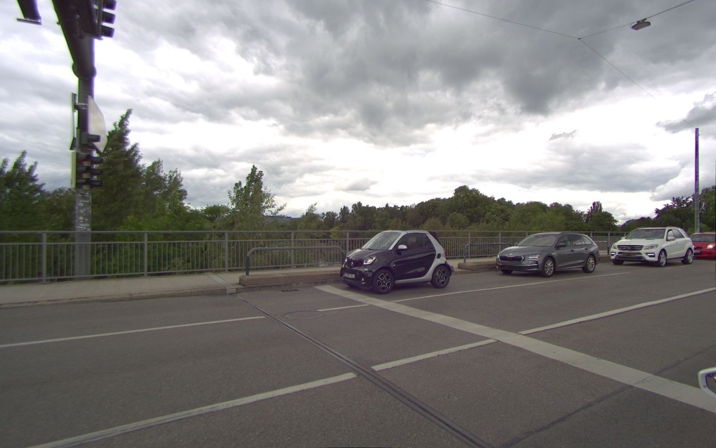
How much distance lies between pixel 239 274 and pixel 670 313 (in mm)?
9293

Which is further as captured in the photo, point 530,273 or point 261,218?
point 261,218

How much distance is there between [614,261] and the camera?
57.1ft

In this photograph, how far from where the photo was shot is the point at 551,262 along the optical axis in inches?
493

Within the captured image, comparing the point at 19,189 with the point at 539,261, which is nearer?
the point at 539,261

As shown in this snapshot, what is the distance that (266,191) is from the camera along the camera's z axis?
54.8 feet

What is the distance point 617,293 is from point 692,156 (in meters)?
37.7

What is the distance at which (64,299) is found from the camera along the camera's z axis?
7.51 metres

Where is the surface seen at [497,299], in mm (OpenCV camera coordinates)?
(2908, 1492, 7829)

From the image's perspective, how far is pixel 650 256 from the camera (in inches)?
632

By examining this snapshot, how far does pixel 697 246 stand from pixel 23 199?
42.1 m

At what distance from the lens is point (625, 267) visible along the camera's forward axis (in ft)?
47.7

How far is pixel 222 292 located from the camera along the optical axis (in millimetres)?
8941

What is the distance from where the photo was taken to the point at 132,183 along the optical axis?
2037 centimetres

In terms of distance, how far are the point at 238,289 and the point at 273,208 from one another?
8.50m

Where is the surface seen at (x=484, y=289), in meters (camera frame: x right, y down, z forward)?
(3.07, 1.49, 9.09)

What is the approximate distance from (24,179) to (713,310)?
35.2 m

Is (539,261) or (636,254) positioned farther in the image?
(636,254)

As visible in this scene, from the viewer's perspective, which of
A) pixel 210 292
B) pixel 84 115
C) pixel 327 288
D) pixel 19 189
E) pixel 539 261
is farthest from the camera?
pixel 19 189

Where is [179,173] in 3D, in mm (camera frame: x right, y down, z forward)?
(-32990, -9318, 66727)

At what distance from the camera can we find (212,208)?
780 inches

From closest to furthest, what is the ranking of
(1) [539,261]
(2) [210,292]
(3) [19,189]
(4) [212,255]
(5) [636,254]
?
(2) [210,292]
(1) [539,261]
(4) [212,255]
(5) [636,254]
(3) [19,189]

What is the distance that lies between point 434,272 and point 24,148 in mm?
29197
